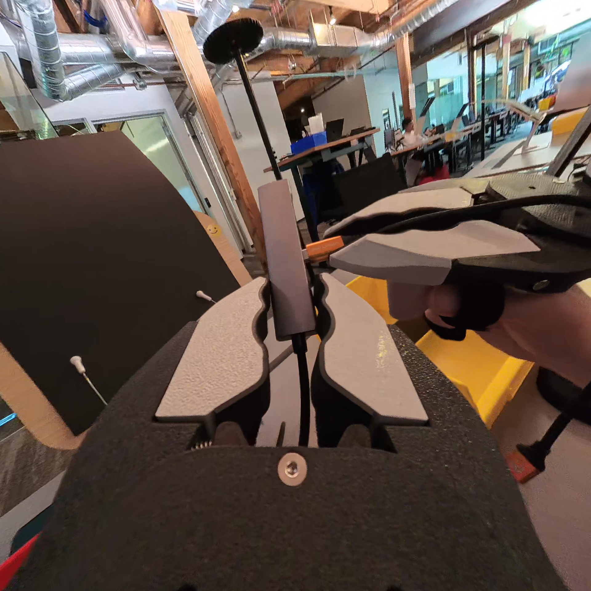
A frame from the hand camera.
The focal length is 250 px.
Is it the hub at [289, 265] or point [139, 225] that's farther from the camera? point [139, 225]
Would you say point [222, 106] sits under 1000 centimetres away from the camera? Yes.
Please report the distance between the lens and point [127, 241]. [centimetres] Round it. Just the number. 38
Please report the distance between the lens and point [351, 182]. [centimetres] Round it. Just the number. 141
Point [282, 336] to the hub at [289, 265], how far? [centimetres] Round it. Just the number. 4
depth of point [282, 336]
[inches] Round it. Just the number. 5
